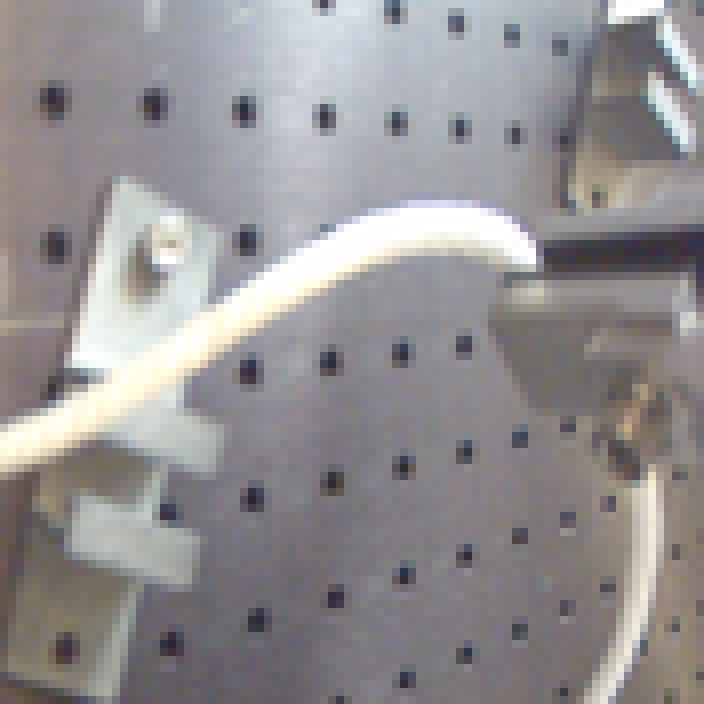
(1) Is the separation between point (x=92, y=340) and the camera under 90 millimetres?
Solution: no
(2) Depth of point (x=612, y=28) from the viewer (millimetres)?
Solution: 287
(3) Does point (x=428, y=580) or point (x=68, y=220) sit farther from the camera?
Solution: point (x=428, y=580)
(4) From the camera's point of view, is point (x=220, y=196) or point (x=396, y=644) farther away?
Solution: point (x=396, y=644)
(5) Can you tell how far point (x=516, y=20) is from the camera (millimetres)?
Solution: 264
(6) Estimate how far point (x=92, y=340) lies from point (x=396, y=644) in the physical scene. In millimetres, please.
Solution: 115
